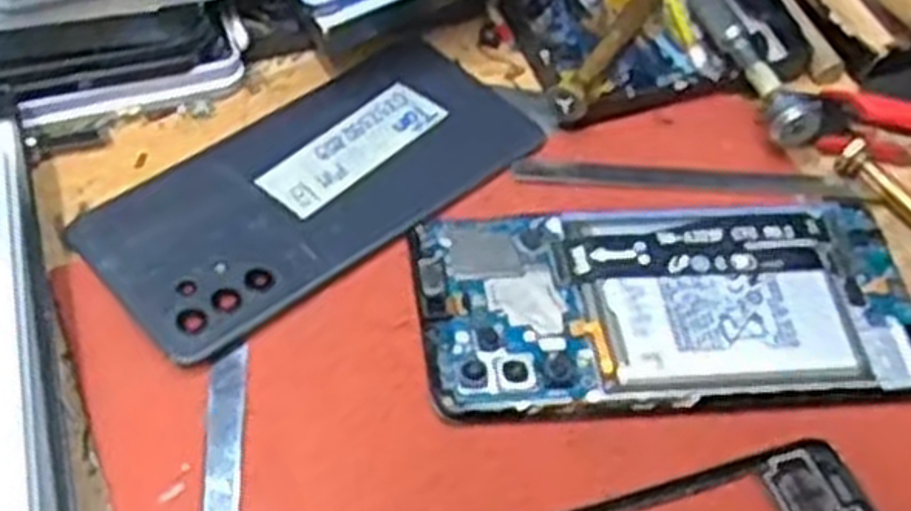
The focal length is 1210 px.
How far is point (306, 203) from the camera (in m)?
0.405
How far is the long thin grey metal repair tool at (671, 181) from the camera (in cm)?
41.7
